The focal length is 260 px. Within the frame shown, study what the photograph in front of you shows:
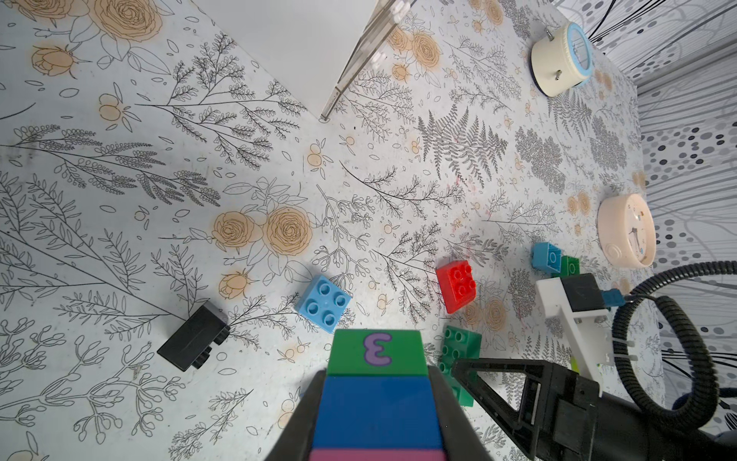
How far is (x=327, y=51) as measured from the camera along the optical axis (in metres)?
0.176

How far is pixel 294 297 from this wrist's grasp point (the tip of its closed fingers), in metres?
0.137

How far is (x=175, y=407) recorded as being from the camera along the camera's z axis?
0.568 ft

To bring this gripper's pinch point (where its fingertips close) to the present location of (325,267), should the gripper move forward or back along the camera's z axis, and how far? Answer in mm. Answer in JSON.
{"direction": "forward", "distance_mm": 135}

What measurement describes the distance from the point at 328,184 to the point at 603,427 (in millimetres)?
277

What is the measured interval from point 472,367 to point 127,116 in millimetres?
328

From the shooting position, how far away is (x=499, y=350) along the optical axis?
31.7 cm

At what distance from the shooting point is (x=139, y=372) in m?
0.167

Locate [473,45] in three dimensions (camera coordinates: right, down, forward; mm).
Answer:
(140, -242, 360)

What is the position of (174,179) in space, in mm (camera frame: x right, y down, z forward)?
(-143, -35, 187)

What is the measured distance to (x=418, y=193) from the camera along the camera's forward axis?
11.31 inches

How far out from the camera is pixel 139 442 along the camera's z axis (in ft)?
0.536

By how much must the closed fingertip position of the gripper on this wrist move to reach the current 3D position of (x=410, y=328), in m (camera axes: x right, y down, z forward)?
(0.038, 0.041, 0.168)

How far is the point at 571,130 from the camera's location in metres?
0.458

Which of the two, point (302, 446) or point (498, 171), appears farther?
point (498, 171)

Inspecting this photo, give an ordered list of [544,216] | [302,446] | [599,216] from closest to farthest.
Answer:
[302,446] < [544,216] < [599,216]

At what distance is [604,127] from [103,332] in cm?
77.3

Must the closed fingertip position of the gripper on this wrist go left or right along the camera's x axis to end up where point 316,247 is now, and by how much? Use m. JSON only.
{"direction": "left", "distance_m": 0.049}

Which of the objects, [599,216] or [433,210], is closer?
[433,210]

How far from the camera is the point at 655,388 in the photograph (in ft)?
1.636

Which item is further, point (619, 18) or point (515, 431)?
point (619, 18)

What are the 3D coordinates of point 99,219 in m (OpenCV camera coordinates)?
(-0.176, -0.008, 0.167)

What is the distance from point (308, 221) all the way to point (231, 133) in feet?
0.292

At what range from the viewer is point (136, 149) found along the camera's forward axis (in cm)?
17.9

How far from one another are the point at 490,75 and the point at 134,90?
1.316 ft

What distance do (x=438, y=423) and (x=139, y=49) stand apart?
0.908 feet

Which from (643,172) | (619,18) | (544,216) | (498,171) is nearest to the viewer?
(498,171)
